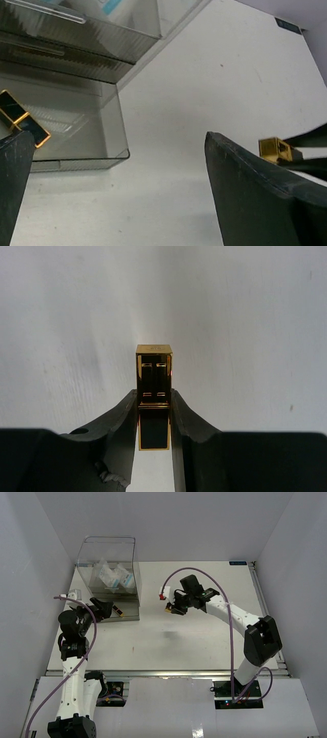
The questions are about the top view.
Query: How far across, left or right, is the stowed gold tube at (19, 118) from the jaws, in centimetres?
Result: 11.9cm left
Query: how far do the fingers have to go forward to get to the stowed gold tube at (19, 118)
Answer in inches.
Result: 5.1in
